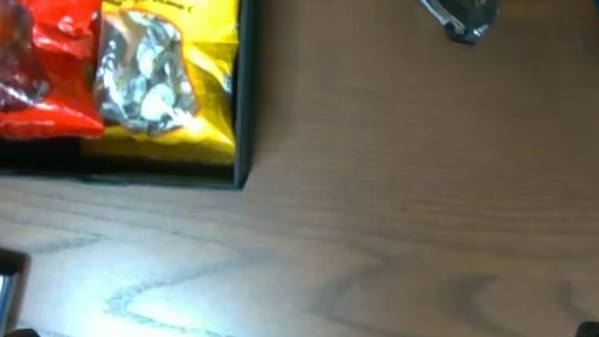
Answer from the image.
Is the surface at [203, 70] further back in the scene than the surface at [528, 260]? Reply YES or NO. NO
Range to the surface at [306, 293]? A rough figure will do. 37 centimeters
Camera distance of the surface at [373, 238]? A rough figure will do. 37 centimeters
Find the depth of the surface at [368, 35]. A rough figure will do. 36 centimeters
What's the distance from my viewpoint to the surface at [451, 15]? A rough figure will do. 34 centimeters
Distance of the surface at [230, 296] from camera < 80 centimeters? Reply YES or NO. YES
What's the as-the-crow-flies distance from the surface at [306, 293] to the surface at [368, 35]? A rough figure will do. 18 centimeters
